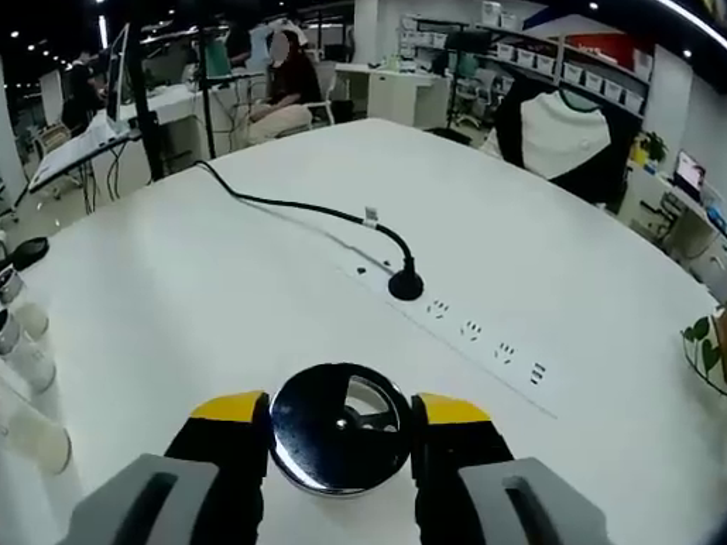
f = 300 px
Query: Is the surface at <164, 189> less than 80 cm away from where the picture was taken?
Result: yep
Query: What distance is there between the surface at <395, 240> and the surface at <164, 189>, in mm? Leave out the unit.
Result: 477
